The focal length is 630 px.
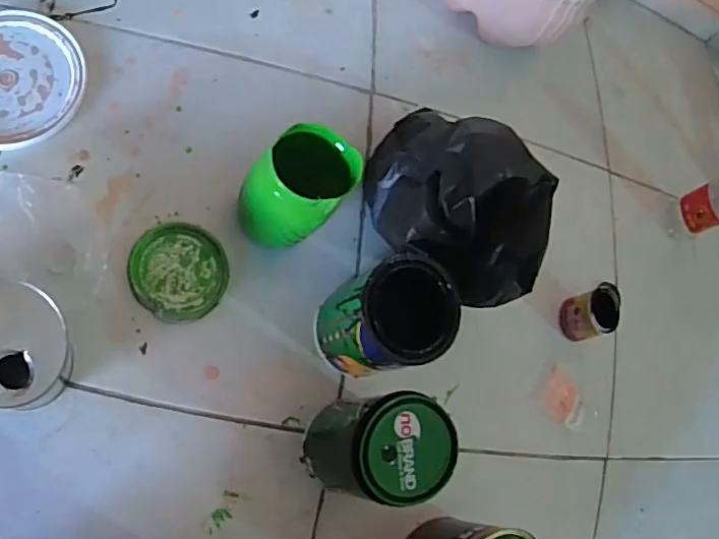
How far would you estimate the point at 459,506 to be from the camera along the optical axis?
0.671m

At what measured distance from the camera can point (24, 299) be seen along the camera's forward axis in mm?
420

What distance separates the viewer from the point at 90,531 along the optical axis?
51.3 cm

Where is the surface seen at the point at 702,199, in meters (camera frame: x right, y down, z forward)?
(0.528, -0.081, 0.838)

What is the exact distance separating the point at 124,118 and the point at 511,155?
0.407 metres

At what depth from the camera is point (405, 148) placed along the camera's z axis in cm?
63.9

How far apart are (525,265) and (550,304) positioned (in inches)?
7.71

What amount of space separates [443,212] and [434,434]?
199mm

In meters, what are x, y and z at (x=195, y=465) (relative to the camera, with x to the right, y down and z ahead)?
(-0.146, 0.190, 0.567)

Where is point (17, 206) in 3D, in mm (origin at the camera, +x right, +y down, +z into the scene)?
(-315, -55, 517)

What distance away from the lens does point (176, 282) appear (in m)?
0.596

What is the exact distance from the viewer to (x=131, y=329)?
22.58 inches

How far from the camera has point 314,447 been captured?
1.987 feet

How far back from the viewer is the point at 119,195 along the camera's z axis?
0.595m

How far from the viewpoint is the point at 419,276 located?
1.864ft
